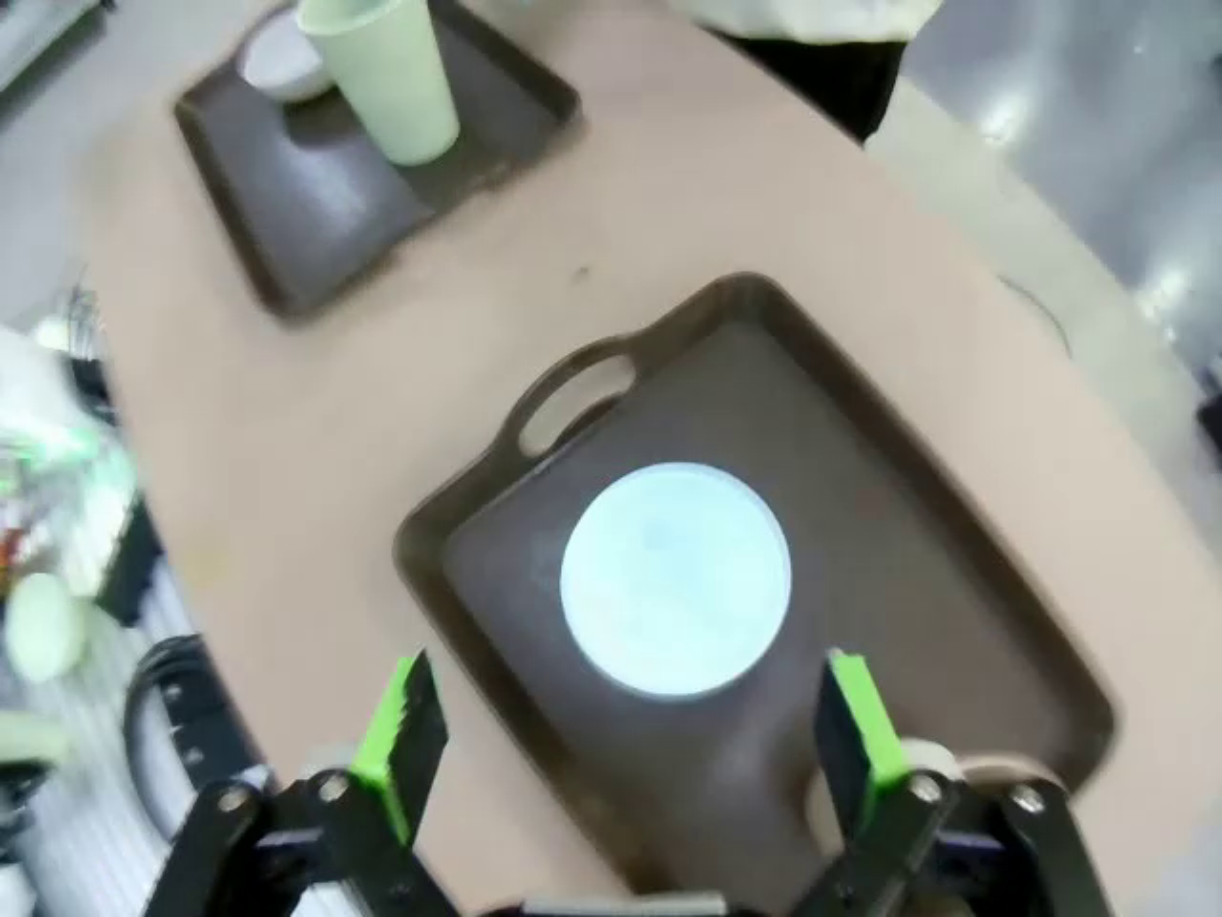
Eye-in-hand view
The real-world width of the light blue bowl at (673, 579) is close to 4.5 inches.
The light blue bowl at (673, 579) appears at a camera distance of 13.5 inches.
